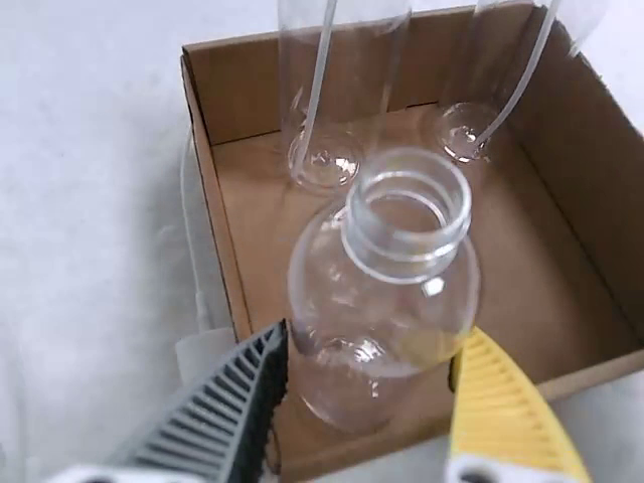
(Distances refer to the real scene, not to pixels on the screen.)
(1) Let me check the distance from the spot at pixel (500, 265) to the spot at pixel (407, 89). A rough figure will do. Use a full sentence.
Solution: The distance from the spot at pixel (500, 265) to the spot at pixel (407, 89) is 10cm.
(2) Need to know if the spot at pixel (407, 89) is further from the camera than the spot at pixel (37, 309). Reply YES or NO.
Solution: YES
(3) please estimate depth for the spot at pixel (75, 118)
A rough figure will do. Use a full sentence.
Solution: Relative to the camera, the spot at pixel (75, 118) sits at a depth of 24cm.
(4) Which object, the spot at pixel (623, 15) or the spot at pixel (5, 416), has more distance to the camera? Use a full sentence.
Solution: As for the spot at pixel (623, 15) and the spot at pixel (5, 416), the farther away is the spot at pixel (623, 15).
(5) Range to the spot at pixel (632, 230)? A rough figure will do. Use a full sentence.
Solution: The depth of the spot at pixel (632, 230) is 19cm.
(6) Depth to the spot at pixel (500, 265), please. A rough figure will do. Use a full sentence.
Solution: The z-distance from the camera to the spot at pixel (500, 265) is 21cm.
